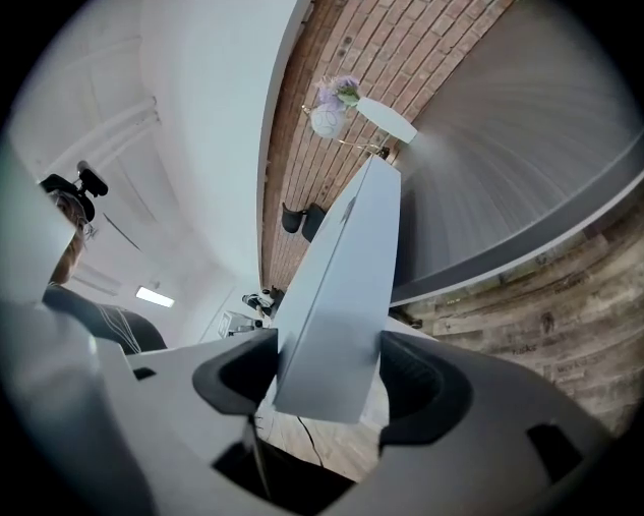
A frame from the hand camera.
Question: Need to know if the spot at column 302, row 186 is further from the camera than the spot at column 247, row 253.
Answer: No

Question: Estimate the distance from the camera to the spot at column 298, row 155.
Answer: 888 mm

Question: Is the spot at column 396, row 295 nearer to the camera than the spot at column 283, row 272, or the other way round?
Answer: The spot at column 396, row 295

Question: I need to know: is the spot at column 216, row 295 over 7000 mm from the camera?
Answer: No

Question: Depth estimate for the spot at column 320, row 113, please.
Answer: 421 mm

